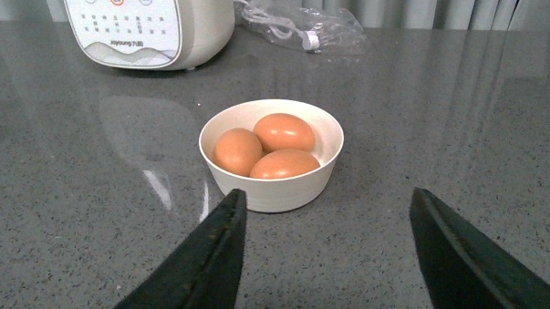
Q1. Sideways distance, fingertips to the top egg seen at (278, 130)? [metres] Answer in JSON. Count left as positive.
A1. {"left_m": 0.02}

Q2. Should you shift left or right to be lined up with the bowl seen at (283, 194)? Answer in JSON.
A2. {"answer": "left"}

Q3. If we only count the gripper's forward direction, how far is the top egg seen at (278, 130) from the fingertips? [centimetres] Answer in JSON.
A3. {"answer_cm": 20}

